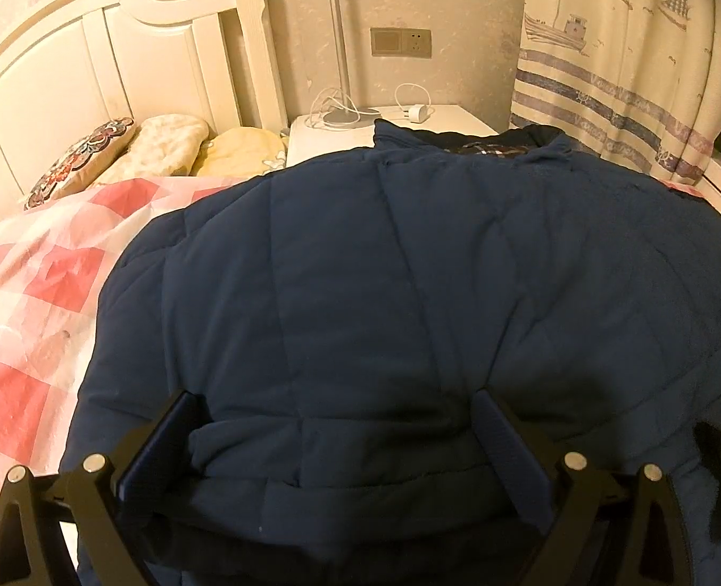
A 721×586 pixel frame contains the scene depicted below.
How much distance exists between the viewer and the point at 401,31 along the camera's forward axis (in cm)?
68.3

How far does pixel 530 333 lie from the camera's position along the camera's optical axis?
10.5 cm

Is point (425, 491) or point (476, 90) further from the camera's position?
point (476, 90)

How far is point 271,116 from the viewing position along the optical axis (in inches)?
30.56

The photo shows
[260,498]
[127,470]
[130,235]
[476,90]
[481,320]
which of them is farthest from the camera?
[476,90]

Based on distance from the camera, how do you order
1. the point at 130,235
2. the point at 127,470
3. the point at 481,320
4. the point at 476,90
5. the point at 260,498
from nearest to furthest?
the point at 127,470 < the point at 260,498 < the point at 481,320 < the point at 130,235 < the point at 476,90

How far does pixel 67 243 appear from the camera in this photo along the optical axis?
0.578 feet

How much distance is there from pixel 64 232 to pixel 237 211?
19.1 cm

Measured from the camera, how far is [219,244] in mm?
120

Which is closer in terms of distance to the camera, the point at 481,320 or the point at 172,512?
the point at 172,512

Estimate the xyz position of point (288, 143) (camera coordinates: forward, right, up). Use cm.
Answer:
(71.5, -16.7, 35.9)

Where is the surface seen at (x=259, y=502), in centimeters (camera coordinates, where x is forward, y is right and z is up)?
(7.6, -2.8, -6.0)

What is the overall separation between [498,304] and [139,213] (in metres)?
0.270

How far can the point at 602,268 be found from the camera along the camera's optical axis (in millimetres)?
113

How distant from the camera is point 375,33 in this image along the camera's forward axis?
2.241 feet

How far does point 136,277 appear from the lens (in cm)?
12.1

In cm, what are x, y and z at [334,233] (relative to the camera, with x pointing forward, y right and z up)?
(12.0, -1.0, 2.2)

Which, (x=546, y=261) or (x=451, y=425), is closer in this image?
(x=451, y=425)

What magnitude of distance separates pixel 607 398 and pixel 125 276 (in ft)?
0.680

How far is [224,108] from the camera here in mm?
735

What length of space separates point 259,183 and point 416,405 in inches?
4.76

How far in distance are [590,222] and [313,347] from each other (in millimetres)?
140

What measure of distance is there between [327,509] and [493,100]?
111.6 cm
